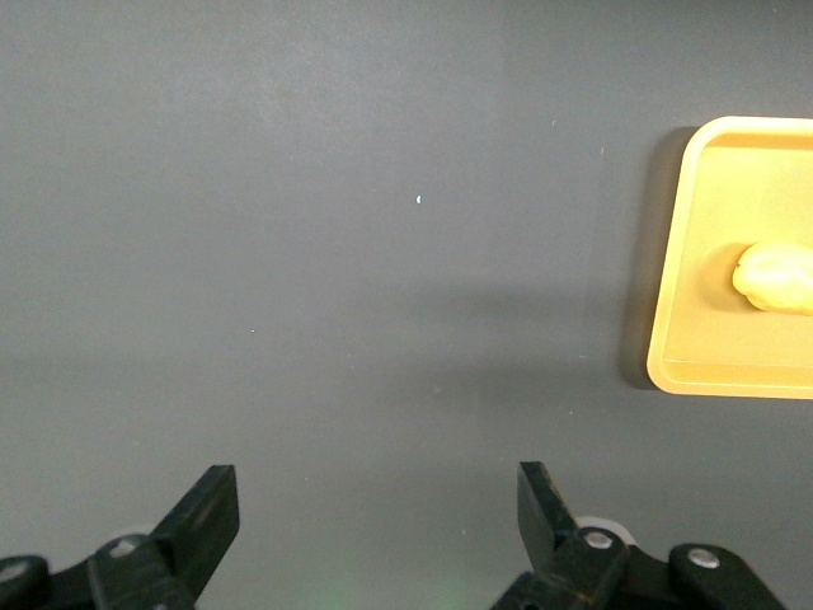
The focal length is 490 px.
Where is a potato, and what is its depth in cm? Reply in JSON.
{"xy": [775, 272], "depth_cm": 44.8}
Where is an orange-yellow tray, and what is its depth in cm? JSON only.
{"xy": [746, 172], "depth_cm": 45.9}
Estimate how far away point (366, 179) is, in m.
0.47
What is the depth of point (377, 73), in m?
0.45
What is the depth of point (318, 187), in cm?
47.3
